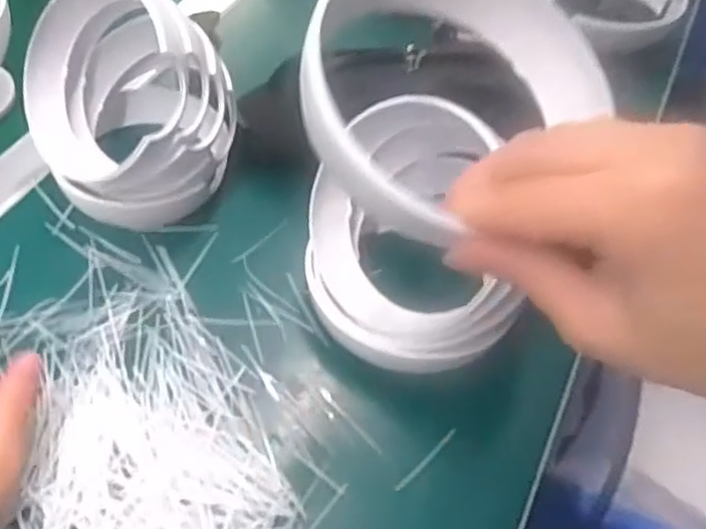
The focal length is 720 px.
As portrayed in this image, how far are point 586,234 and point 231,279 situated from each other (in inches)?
10.15

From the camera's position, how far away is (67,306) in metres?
0.40

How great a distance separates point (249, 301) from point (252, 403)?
66 mm

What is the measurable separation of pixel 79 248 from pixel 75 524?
0.571ft

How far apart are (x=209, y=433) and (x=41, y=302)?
0.428 feet

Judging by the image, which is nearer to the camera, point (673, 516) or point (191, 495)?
point (191, 495)

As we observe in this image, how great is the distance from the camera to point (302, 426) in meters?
0.37

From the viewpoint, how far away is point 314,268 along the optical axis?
40.7cm

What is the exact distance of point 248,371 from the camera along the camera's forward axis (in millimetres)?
388

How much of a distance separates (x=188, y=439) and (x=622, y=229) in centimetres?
23.8

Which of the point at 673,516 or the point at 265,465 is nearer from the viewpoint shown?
the point at 265,465

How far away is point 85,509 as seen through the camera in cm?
32.4

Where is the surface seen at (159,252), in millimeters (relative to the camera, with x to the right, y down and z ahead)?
(-121, -7, 432)

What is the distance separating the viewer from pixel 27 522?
31.8 cm

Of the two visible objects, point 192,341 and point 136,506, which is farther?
point 192,341

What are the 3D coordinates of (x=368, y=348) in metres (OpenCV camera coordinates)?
(0.006, 0.045, 0.388)

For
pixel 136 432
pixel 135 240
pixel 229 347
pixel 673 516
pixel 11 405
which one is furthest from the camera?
pixel 673 516

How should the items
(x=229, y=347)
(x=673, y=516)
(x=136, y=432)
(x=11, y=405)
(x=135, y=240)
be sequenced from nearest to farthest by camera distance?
(x=11, y=405) < (x=136, y=432) < (x=229, y=347) < (x=135, y=240) < (x=673, y=516)

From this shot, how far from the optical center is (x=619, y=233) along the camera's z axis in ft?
0.66

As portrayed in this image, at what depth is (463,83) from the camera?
0.41 m

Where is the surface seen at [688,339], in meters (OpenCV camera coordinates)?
(0.084, 0.019, 0.203)

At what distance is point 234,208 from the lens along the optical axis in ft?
1.50
